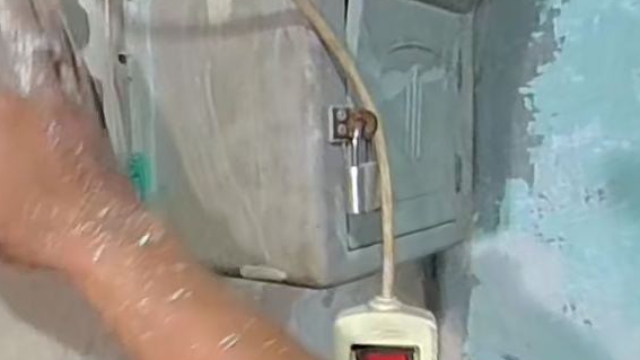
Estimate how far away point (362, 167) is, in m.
0.36
